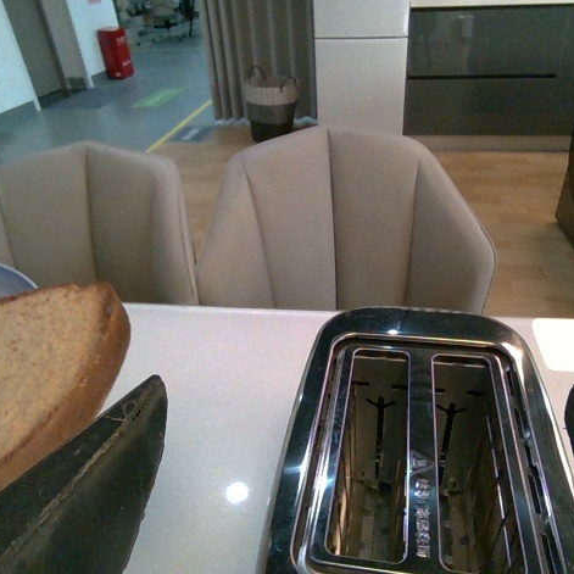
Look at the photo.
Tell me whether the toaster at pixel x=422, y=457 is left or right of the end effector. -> Right.
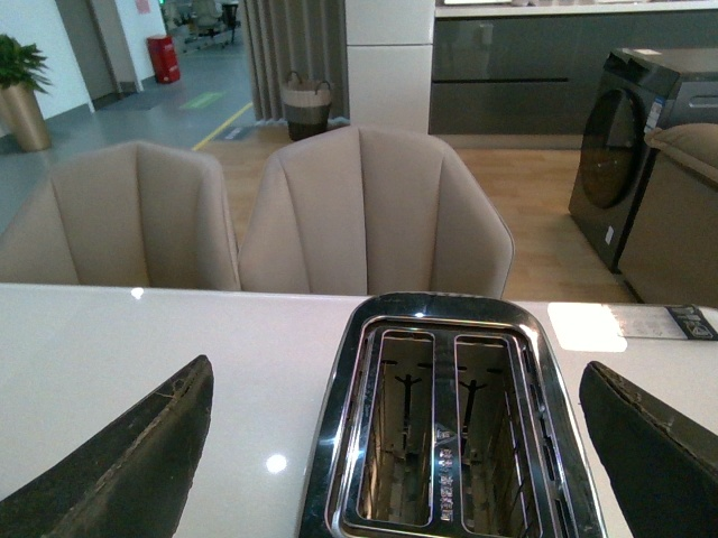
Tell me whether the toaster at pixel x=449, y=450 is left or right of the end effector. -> Right.
